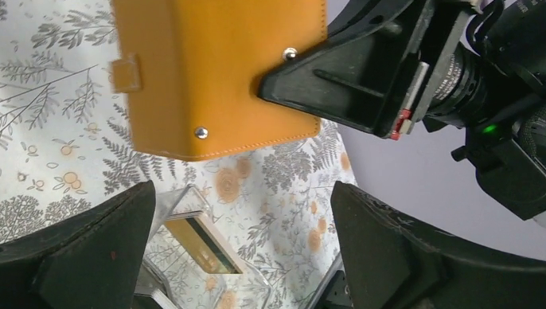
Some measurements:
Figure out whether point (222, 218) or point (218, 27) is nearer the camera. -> point (218, 27)
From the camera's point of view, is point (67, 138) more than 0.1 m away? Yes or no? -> Yes
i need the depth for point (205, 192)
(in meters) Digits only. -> 0.407
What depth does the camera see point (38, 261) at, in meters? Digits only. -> 0.064
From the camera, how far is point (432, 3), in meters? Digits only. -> 0.198
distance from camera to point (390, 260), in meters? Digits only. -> 0.092
